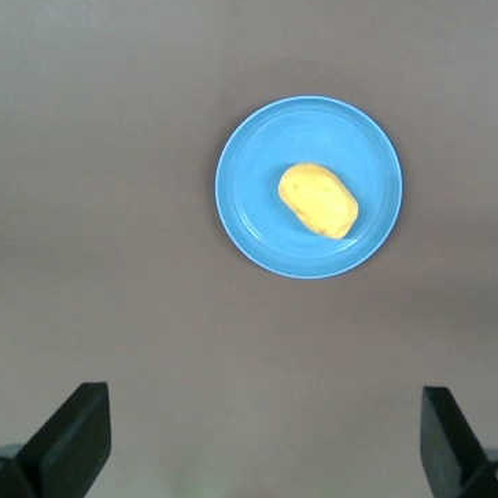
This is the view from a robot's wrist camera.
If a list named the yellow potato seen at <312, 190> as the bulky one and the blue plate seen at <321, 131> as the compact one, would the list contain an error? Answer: yes
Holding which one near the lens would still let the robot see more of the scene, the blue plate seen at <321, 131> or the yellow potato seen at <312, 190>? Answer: the yellow potato
